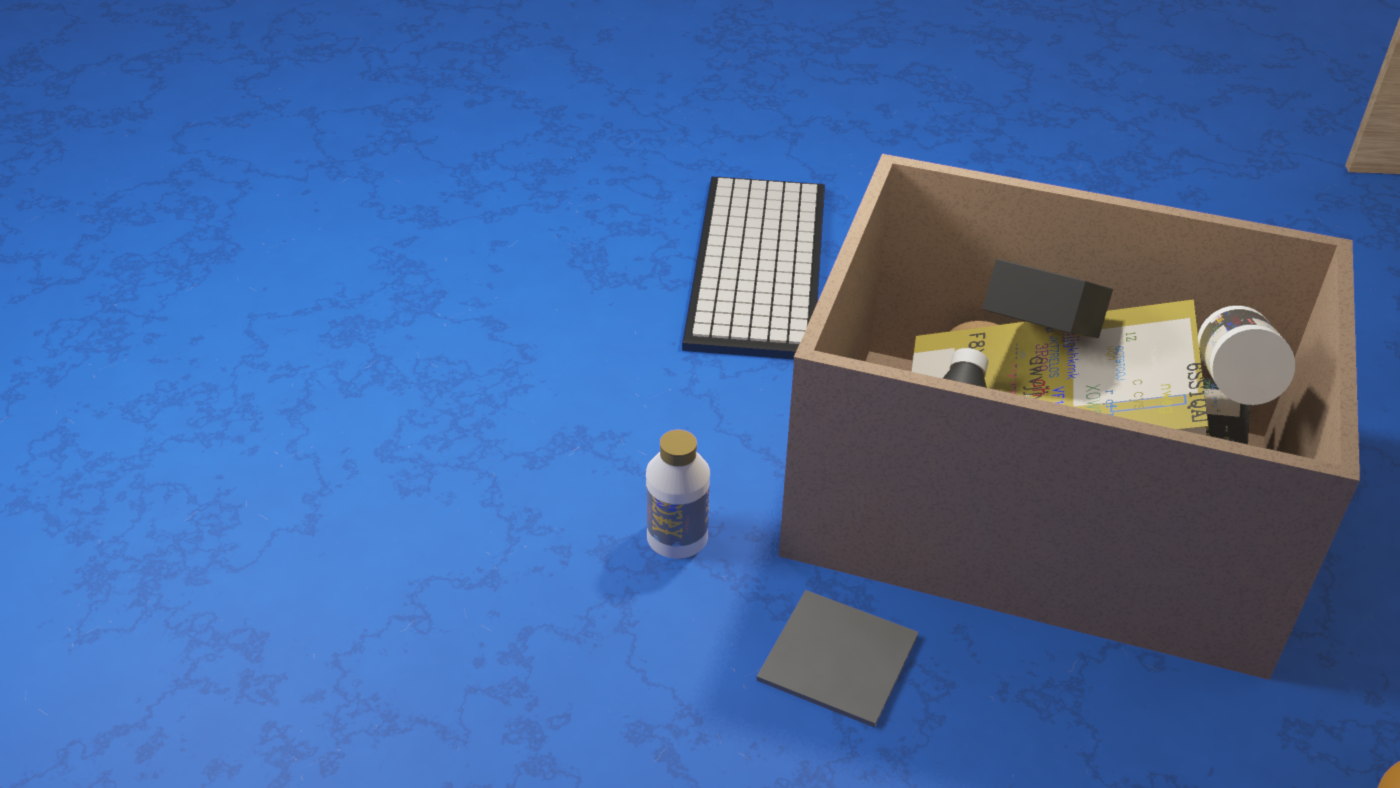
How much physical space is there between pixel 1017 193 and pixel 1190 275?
0.167m

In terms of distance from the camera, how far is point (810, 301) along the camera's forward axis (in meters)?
1.452

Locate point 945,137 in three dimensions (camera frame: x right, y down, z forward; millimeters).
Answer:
(296, -309, 1723)

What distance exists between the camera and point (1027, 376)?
1.194 meters

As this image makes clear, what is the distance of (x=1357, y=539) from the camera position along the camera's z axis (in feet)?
4.052

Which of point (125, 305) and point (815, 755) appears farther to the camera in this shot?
point (125, 305)

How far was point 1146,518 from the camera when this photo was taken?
3.463 feet

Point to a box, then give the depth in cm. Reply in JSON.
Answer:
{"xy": [1047, 299], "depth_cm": 114.2}

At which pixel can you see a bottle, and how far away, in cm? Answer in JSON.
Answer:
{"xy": [677, 497], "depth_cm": 115.7}

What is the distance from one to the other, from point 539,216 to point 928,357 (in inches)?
20.75

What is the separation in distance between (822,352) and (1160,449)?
0.251m

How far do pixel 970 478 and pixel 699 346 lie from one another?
1.295 feet

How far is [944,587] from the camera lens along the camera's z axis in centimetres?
117.0

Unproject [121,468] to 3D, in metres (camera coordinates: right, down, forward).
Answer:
(-0.516, 0.067, 1.275)

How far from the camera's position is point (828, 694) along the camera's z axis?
43.12 inches

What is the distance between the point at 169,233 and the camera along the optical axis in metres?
1.547

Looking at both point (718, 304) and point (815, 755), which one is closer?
point (815, 755)

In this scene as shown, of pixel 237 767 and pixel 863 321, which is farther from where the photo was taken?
pixel 863 321

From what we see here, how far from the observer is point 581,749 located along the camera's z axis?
1.061 meters
